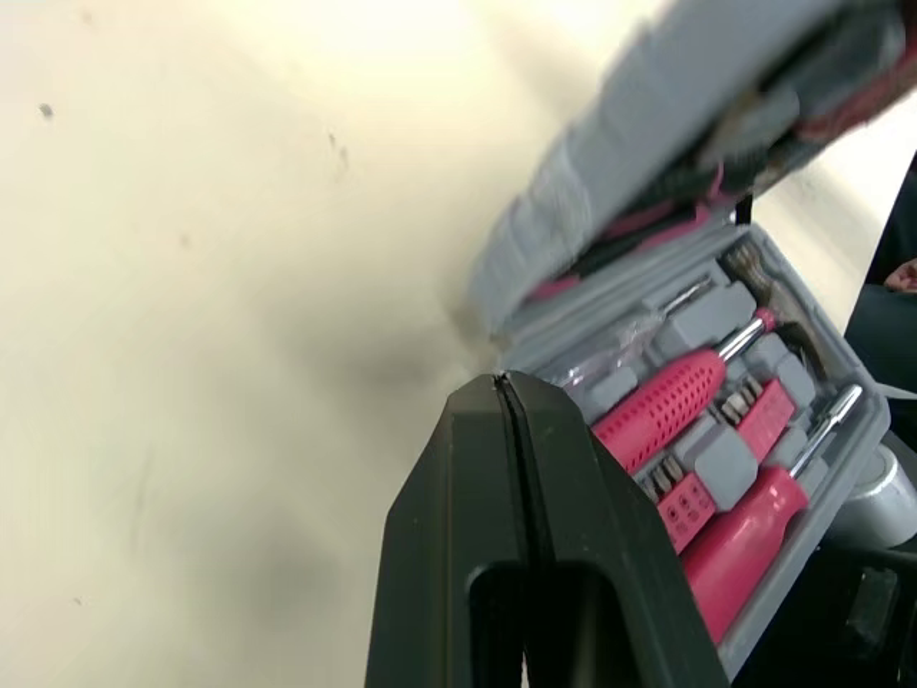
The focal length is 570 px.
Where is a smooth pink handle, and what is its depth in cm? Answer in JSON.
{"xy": [727, 559], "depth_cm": 16.3}
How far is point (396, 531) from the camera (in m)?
0.07
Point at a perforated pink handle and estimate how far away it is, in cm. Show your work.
Location: (661, 409)
Edges: (646, 384), (684, 427)
Span in the image = √((684 - 646)² + (427 - 384)²) = 57 px
True span ≈ 1.7 cm
Distance from the camera = focal length · true span / span in the image = 570 · 1.7 / 57 = 17.0 cm
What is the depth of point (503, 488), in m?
0.06
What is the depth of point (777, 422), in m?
0.19
